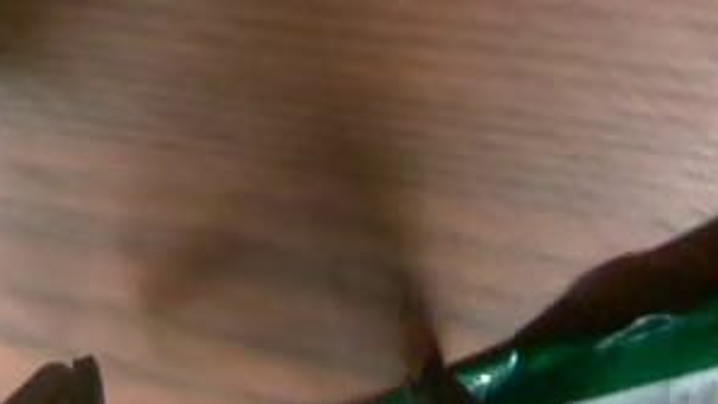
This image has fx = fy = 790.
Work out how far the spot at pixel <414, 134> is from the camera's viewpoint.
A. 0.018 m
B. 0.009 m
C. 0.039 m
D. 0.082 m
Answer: D
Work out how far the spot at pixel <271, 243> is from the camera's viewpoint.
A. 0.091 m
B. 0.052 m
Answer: A
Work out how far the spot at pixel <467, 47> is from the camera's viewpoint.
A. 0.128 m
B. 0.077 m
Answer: B
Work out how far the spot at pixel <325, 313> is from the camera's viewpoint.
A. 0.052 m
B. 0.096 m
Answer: B
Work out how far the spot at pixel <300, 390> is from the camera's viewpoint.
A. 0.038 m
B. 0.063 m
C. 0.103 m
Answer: C
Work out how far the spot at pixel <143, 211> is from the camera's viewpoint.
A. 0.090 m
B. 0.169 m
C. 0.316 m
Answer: A
